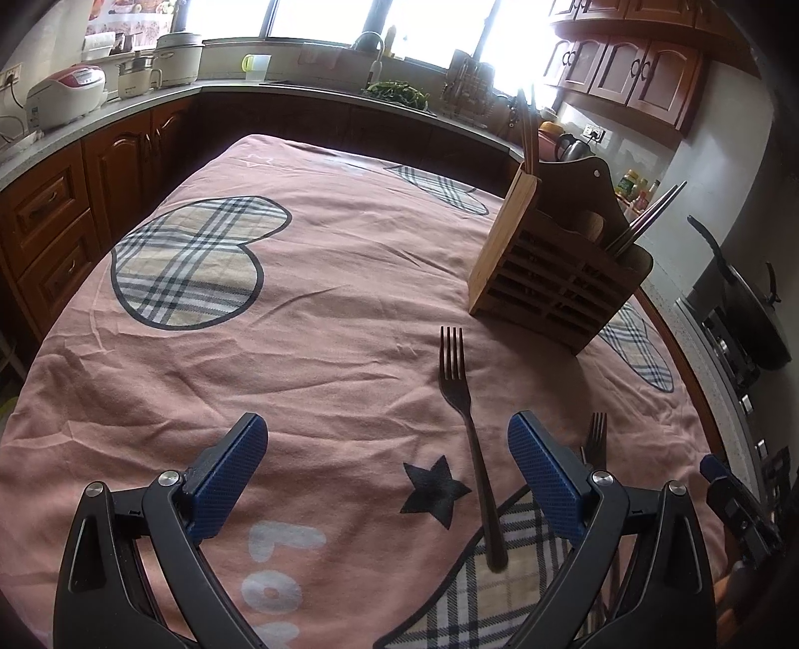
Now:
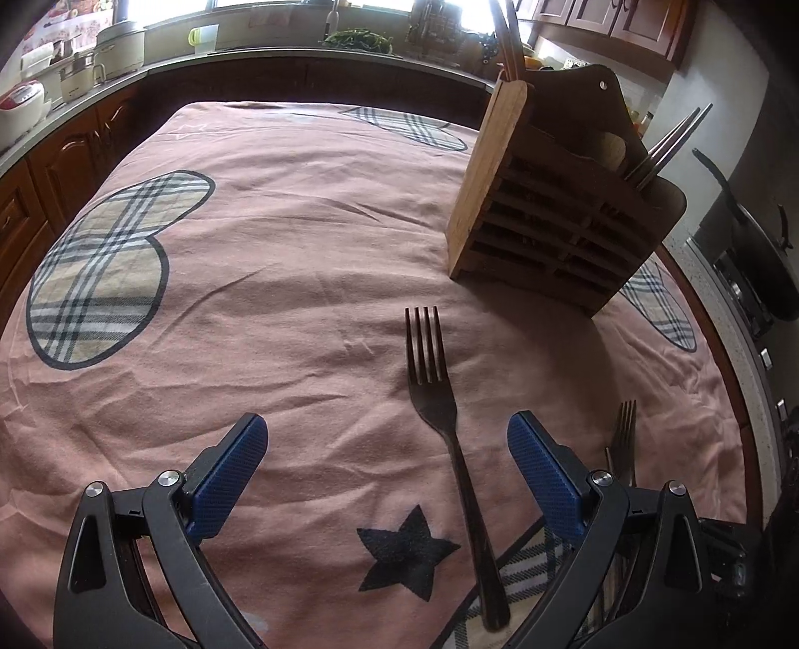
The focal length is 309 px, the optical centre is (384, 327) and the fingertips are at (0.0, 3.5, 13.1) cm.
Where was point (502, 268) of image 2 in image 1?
[508, 310]
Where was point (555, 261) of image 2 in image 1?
[548, 307]
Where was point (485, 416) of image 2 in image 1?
[490, 407]
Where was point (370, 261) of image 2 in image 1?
[414, 294]
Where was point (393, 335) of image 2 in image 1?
[430, 345]
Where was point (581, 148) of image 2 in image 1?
[572, 223]
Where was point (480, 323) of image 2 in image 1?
[489, 346]
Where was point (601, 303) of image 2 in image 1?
[584, 343]
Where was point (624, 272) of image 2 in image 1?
[602, 319]
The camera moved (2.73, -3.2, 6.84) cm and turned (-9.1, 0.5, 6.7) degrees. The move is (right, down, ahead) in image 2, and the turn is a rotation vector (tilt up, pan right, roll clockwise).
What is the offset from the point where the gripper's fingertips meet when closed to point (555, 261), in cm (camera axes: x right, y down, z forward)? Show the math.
In image 1: (548, 307)
Lens distortion: too large to triangulate
Depth ≈ 18.6 cm
Right of the camera ≈ 11.8 cm
Down from the camera ≈ -4.5 cm
Offset = (right, down, depth) - fingertips = (11.8, -4.5, 18.6) - (0.0, 3.5, 13.1) = (11.8, -8.0, 5.5) cm
Between the fingers? no
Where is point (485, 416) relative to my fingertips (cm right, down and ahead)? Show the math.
In image 1: (490, 407)
Lens distortion: small
Without the rotation = (490, 407) rotated by (9.1, -0.5, -6.7) degrees = (490, 344)
Disparity in y = 344 - 416 = -72 px
Pixels from centre = 344 - 327 = 17 px
Depth = (focal length * move down - pixels from centre * move ahead) / disparity = (309 * (-3.2) - 17 * 6.84) / (-72) = (-988.8 - 116.28) / (-72) = -1105.08 / (-72) = 15.3 cm
Right of the camera ≈ 5.4 cm
Down from the camera ≈ 4.7 cm
Offset = (right, down, depth) - fingertips = (5.4, 4.7, 15.3) - (0.0, 3.5, 13.1) = (5.4, 1.2, 2.2) cm
Between the fingers? no
